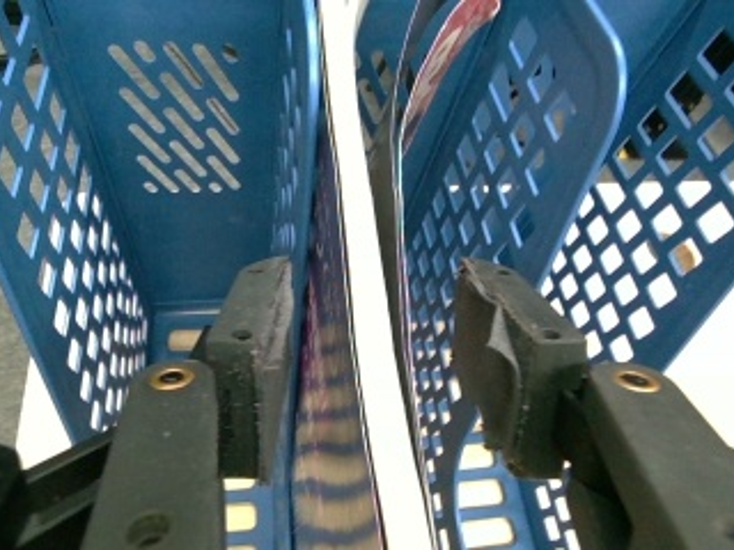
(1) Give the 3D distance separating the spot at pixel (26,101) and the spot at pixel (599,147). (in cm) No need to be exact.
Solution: 17 centimeters
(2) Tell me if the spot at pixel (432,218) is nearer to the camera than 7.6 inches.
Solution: nope
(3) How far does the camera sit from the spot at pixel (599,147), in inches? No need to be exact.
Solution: 6 inches
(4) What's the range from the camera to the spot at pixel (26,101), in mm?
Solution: 143 millimeters
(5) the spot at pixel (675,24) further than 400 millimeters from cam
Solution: nope
